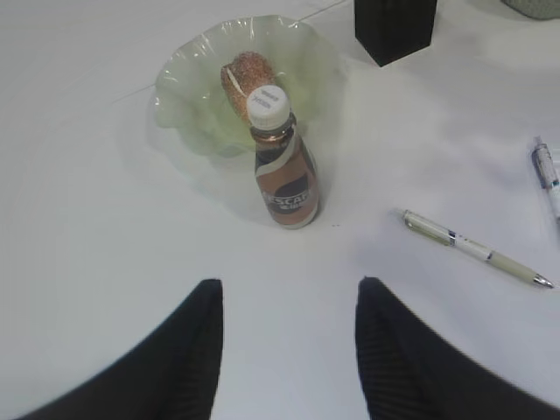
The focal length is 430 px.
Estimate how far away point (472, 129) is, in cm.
47.0
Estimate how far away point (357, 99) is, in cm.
52.2
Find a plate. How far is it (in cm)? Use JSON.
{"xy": [184, 97], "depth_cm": 53.3}
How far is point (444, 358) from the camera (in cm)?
7.9
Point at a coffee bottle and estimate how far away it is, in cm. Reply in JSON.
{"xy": [284, 166], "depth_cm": 35.9}
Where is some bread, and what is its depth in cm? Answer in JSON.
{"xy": [241, 70], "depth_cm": 49.1}
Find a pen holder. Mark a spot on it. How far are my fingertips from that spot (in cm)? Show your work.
Where the fingertips would meet: pixel (289, 309), depth ~ 12.0 cm
Pen holder: pixel (393, 26), depth ~ 49.7 cm
Forward = object depth - fingertip depth = 49.7 - 12.0 = 37.7 cm
Right of the fingertips ~ 12.6 cm
Down from the fingertips ~ -22.6 cm
Total distance = sqrt(forward**2 + right**2 + down**2) = sqrt(37.7**2 + 12.6**2 + (-22.6)**2) = 45.7 cm
